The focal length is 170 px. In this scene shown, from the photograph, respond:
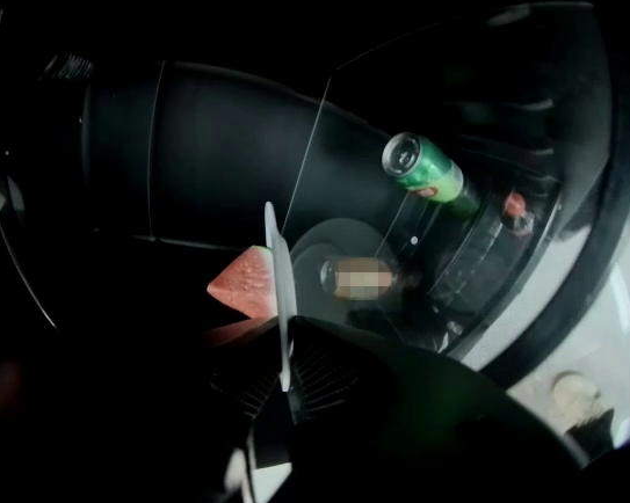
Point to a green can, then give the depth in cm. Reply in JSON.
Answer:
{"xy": [424, 169], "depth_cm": 16.8}

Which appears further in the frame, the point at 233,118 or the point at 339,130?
the point at 339,130

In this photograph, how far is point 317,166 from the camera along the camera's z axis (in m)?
0.268

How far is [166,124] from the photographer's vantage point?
5.96 inches

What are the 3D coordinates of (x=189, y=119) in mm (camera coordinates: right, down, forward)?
(-166, -176, 162)

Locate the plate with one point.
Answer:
(277, 275)

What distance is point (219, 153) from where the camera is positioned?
8.04 inches

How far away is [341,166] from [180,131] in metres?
0.258

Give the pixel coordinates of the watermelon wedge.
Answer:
(243, 279)

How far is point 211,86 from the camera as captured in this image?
147mm

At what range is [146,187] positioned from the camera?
0.186 metres

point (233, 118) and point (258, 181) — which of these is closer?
point (233, 118)

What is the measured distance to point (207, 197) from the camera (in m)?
0.234

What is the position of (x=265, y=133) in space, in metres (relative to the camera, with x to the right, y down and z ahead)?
(-0.069, -0.168, 0.211)

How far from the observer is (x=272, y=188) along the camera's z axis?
26.4 centimetres

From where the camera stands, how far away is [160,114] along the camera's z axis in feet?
0.458

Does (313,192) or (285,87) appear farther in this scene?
(313,192)

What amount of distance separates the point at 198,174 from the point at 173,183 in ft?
0.144

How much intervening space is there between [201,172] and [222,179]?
0.109 feet

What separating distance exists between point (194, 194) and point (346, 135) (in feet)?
0.860
